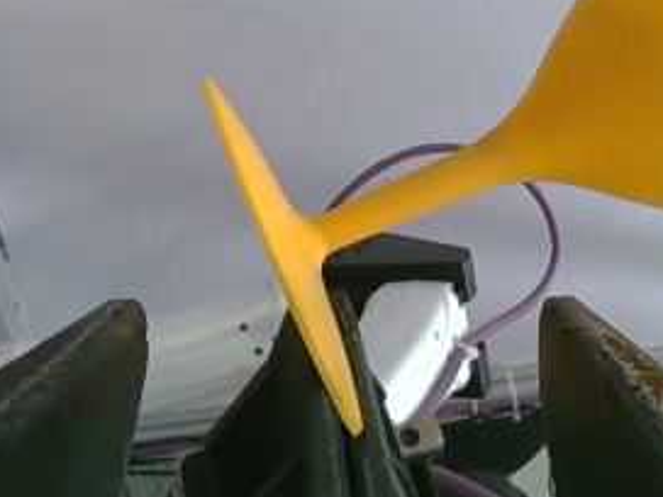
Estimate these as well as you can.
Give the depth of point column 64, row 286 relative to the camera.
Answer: about 0.929 m
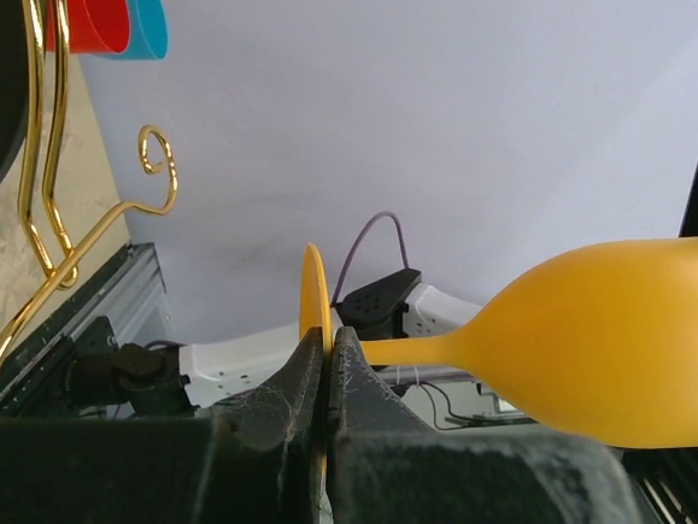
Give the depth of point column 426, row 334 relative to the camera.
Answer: about 0.587 m
